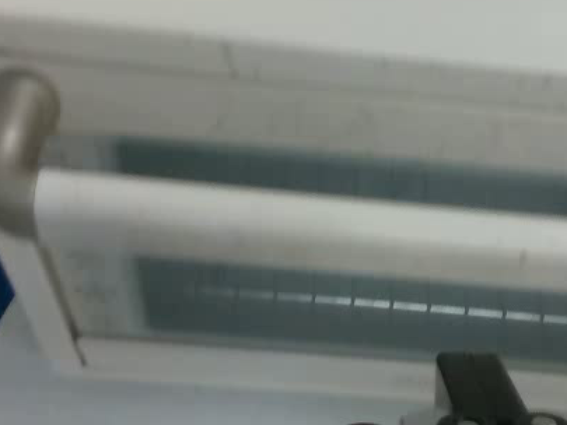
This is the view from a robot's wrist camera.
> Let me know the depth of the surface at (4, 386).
538 millimetres.
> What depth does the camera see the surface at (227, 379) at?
485 millimetres.
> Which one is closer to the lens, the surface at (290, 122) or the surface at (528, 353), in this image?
The surface at (290, 122).
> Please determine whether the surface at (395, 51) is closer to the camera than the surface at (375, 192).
Yes.
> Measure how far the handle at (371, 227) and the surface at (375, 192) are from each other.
57 millimetres.
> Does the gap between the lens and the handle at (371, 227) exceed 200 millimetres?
Yes.
